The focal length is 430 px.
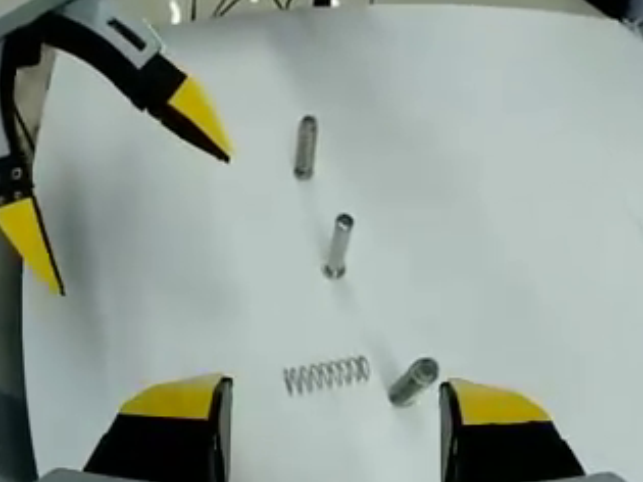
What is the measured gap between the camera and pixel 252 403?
0.829ft

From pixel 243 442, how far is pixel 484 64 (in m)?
0.536

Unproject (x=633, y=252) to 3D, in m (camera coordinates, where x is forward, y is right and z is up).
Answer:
(0.355, 0.314, -0.020)

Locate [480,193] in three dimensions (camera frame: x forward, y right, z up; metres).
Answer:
(0.378, 0.147, 0.042)

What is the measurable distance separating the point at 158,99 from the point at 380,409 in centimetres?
22.3

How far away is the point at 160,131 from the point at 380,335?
27.4 centimetres

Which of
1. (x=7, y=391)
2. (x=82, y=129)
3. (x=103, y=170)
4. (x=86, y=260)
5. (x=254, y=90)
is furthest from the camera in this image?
(x=254, y=90)

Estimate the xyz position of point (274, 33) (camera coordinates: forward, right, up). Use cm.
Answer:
(51.2, -6.2, 26.6)

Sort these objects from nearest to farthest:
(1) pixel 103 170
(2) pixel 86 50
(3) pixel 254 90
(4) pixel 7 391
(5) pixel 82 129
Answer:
(2) pixel 86 50 < (4) pixel 7 391 < (1) pixel 103 170 < (5) pixel 82 129 < (3) pixel 254 90

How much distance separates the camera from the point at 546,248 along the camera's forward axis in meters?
0.347

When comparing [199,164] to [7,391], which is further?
[199,164]

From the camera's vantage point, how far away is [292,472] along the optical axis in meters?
0.230

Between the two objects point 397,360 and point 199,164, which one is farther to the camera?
point 199,164

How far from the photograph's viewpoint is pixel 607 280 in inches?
13.03

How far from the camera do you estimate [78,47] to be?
0.631 ft

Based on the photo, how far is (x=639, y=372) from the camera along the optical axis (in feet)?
0.911

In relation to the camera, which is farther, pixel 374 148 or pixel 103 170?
pixel 374 148

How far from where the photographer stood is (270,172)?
36.7cm

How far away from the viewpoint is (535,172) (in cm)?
40.5

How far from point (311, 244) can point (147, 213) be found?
0.133 m

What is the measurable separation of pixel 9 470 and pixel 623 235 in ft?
1.826

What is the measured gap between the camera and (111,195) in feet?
1.098

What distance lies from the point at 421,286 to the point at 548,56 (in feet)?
1.670
